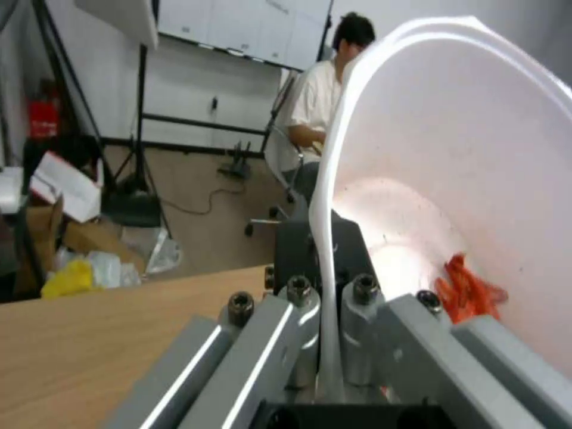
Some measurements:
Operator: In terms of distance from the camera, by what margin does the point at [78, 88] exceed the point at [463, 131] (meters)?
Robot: 1.94
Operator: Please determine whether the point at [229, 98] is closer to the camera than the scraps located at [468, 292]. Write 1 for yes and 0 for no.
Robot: 0
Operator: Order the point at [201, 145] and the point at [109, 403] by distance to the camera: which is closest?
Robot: point at [109, 403]
